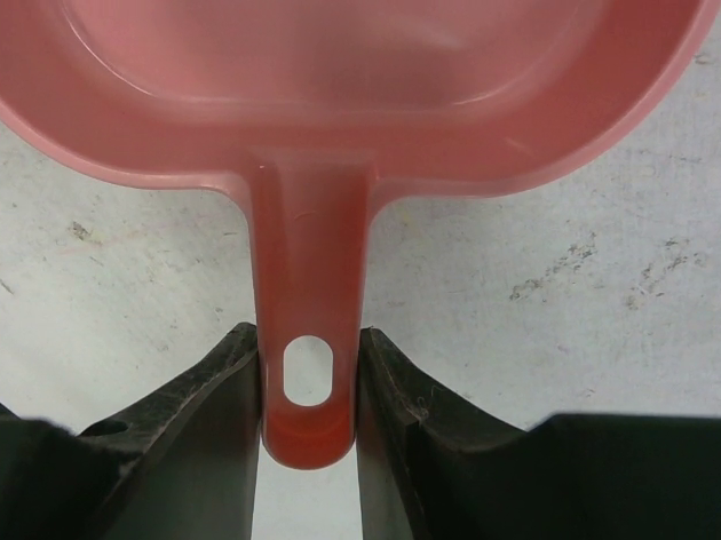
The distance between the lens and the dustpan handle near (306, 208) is 4.3 inches.
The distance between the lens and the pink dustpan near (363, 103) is 4.9 inches.
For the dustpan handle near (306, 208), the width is 1.0 inches.
